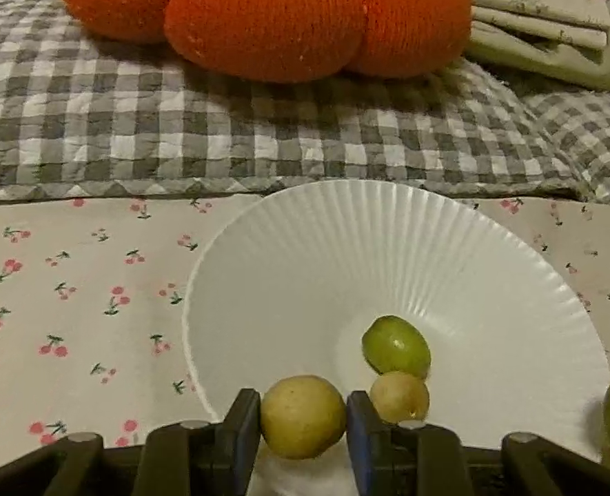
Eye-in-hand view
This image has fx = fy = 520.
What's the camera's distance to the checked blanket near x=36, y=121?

30.0 cm

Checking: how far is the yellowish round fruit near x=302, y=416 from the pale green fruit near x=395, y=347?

11.2 cm

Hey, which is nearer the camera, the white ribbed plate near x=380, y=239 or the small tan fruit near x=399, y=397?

the small tan fruit

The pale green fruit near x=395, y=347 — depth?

24.4 cm

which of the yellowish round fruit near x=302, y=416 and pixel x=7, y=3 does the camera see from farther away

pixel x=7, y=3

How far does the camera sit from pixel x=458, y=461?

8.6 cm

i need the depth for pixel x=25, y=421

20.3 cm

